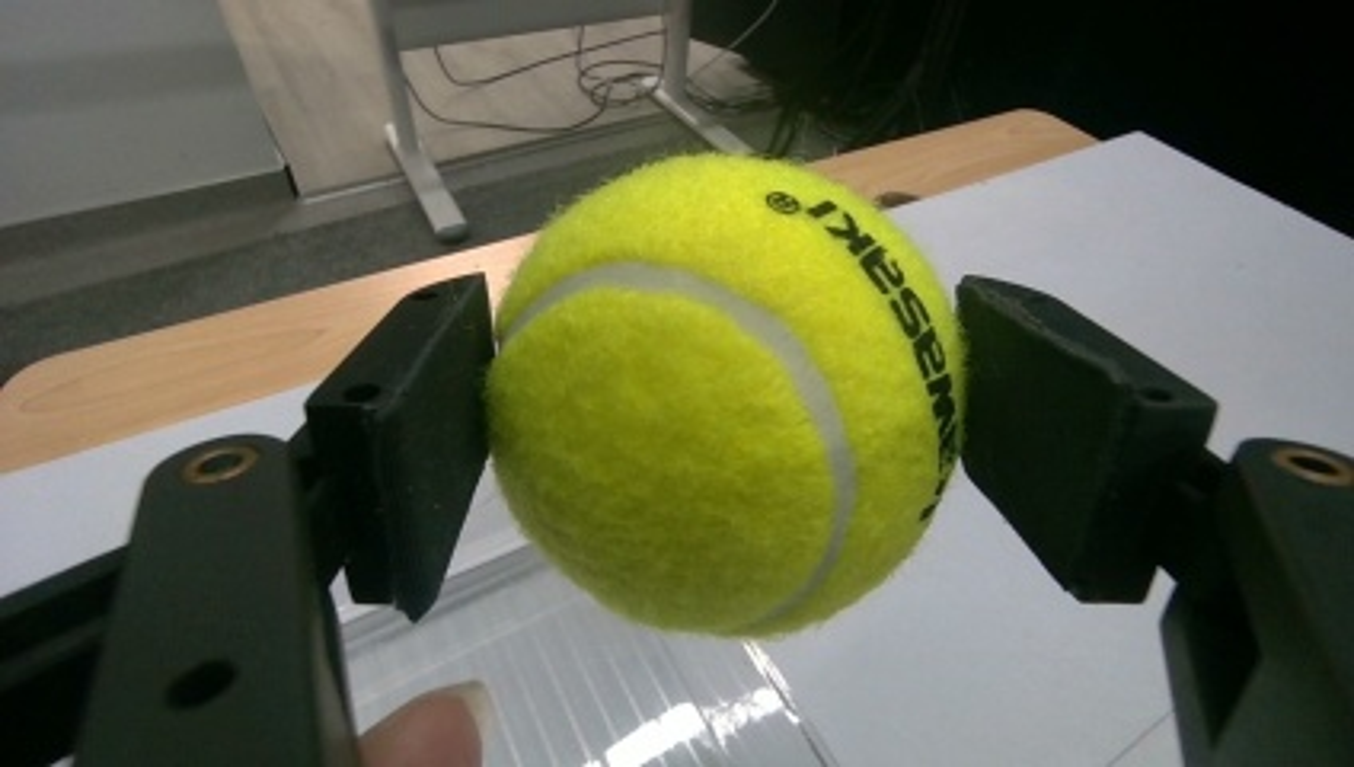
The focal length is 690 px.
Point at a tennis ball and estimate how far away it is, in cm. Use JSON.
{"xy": [726, 381], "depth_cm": 8.2}
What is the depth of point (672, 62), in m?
1.949
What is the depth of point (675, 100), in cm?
200.7
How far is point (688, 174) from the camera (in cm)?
9.6
